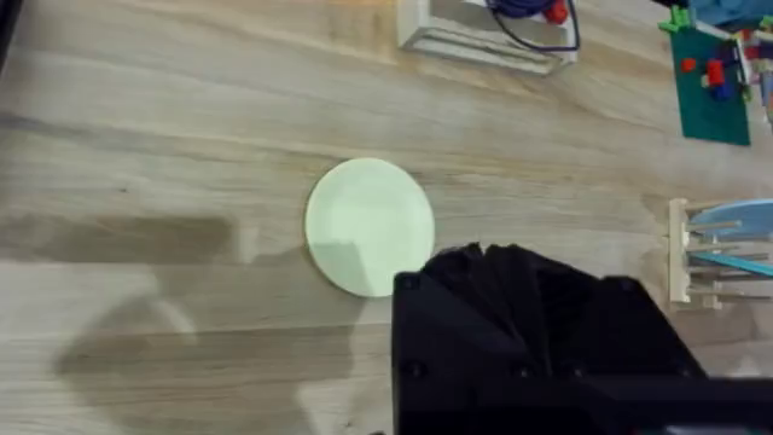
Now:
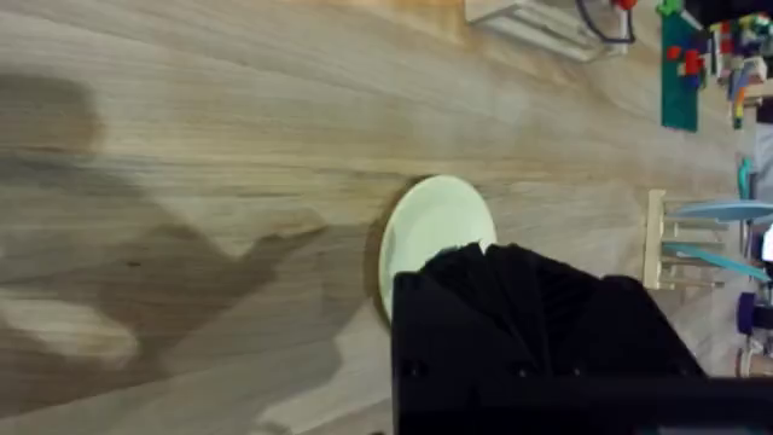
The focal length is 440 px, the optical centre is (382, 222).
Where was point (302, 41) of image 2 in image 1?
[246, 64]
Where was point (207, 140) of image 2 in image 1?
[171, 123]
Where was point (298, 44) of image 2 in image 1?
[243, 66]
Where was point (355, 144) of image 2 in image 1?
[288, 132]
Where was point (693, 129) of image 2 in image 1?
[744, 144]
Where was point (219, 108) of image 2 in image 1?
[181, 104]
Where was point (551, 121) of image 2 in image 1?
[507, 125]
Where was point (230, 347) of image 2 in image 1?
[176, 257]
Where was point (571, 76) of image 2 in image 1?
[533, 88]
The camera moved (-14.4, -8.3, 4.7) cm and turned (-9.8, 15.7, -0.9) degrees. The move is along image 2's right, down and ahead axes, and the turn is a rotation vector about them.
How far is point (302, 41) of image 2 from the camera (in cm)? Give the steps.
Same point in image 1: (246, 64)
Lens distortion: small
With the camera's turn undone = (246, 64) rotated by (9.8, -15.7, 0.9) degrees = (81, -63)
Disparity in x = 81 - 302 = -221 px
Pixels from centre = 81 - 382 = -301 px
Depth = (focal length · move right - pixels from centre · move ahead) / disparity = (440 · (-14.4) - (-301) · 4.7) / (-221) = (-6336 - (-1414.7)) / (-221) = -4921.3 / (-221) = 22.3 cm
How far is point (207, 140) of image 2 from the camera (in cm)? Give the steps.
Same point in image 1: (171, 123)
Lens distortion: small
With the camera's turn undone = (171, 123) rotated by (9.8, -15.7, 0.9) degrees = (-24, 3)
Disparity in x = -24 - 207 = -231 px
Pixels from centre = -24 - 382 = -406 px
Depth = (focal length · move right - pixels from centre · move ahead) / disparity = (440 · (-14.4) - (-406) · 4.7) / (-231) = (-6336 - (-1908.2)) / (-231) = -4427.8 / (-231) = 19.2 cm
